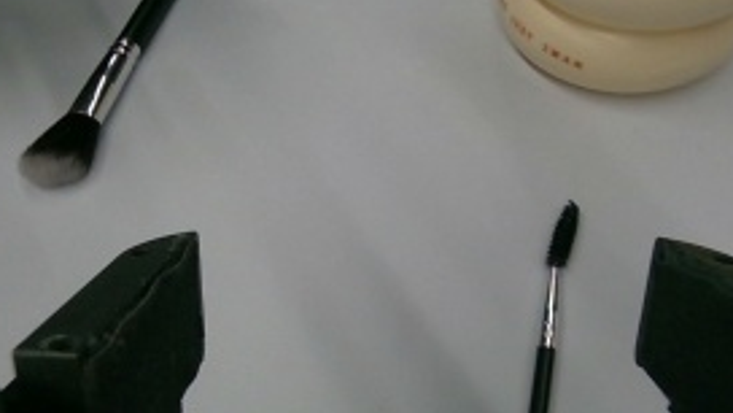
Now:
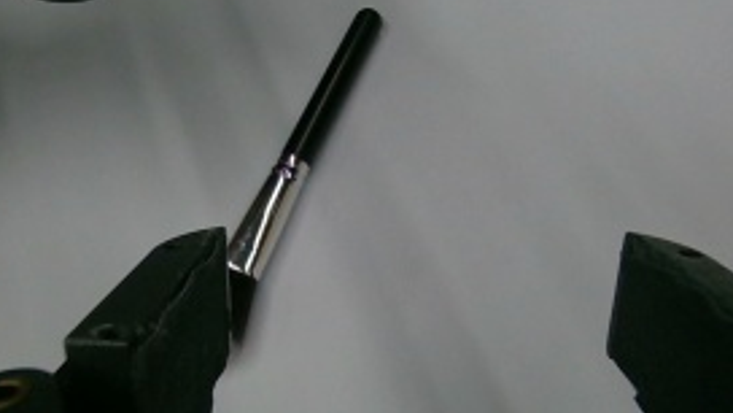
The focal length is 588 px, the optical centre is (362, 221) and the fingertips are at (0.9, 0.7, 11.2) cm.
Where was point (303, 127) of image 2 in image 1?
[133, 22]
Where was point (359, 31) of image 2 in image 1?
out of view
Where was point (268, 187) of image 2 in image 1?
[106, 60]
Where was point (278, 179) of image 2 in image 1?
[114, 54]
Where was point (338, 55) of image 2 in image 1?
out of view
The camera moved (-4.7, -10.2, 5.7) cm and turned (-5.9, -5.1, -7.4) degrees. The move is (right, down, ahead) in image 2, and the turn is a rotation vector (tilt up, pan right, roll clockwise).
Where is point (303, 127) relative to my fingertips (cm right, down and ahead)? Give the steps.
Same point in image 1: (133, 22)
Lens distortion: small
With the camera's turn undone = (133, 22) rotated by (5.9, 5.1, 7.4) degrees = (214, -67)
Disparity in y = -67 - 127 = -194 px
Pixels from centre = -67 - 221 = -288 px
Depth = (focal length · move down - pixels from centre · move ahead) / disparity = (588 · (-10.2) - (-288) · 5.7) / (-194) = (-5997.6 - (-1641.6)) / (-194) = -4356 / (-194) = 22.5 cm
Right of the camera = (x - centre x) · depth / focal length = (303 - 362) · 22.5 / 588 = -2.3 cm
Down from the camera = (y - centre y) · depth / focal length = (127 - 221) · 22.5 / 588 = -3.6 cm
From the fingertips = (right, down, depth) - fingertips = (-2.3, -3.6, 22.5) - (0.9, 0.7, 11.2) = (-3.2, -4.3, 11.3) cm
Would closing now pinch that exact spot? no
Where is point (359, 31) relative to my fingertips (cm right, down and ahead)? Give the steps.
Same point in image 1: out of view, so can't triangulate
Depth by eye ≈ 23.8 cm
Right of the camera = (x - centre x) · depth / focal length = (359 - 362) · 23.8 / 588 = -0.1 cm
Down from the camera = (y - centre y) · depth / focal length = (31 - 221) · 23.8 / 588 = -7.7 cm
From the fingertips = (right, down, depth) - fingertips = (-0.1, -7.7, 23.8) - (0.9, 0.7, 11.2) = (-1.0, -8.4, 12.6) cm
Would closing now pinch that exact spot? no
